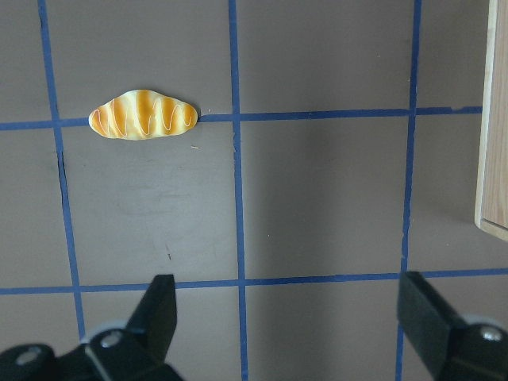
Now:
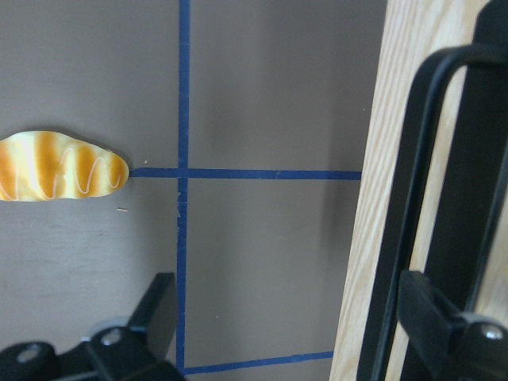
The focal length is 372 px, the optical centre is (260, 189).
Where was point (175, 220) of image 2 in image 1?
[232, 154]
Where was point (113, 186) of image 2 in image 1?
[186, 124]
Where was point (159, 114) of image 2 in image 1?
[217, 74]
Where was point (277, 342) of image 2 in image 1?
[322, 263]
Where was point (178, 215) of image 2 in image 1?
[234, 150]
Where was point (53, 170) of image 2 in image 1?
[148, 112]
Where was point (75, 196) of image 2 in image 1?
[162, 132]
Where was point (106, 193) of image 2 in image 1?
[183, 131]
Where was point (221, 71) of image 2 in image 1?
[260, 38]
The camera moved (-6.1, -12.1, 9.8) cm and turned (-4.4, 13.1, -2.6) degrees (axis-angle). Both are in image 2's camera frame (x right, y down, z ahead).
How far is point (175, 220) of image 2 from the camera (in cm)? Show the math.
Match in image 1: (232, 154)
Lens distortion: small
With the camera's turn undone = (232, 154) rotated by (4.4, -13.1, 2.6) degrees = (145, 119)
Parallax in y = 119 - 220 = -101 px
Pixels from centre = 119 - 189 = -70 px
Depth = (focal length · move down - pixels from centre · move ahead) / parallax = (372 · (-12.1) - (-70) · 9.8) / (-101) = (-4501.2 - (-686)) / (-101) = -3815.2 / (-101) = 37.8 cm
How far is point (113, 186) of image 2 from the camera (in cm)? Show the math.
Match in image 1: (186, 124)
Lens distortion: small
With the camera's turn undone = (186, 124) rotated by (4.4, -13.1, 2.6) degrees = (93, 82)
Parallax in y = 82 - 186 = -104 px
Pixels from centre = 82 - 189 = -107 px
Depth = (focal length · move down - pixels from centre · move ahead) / parallax = (372 · (-12.1) - (-107) · 9.8) / (-104) = (-4501.2 - (-1048.6)) / (-104) = -3452.6 / (-104) = 33.2 cm
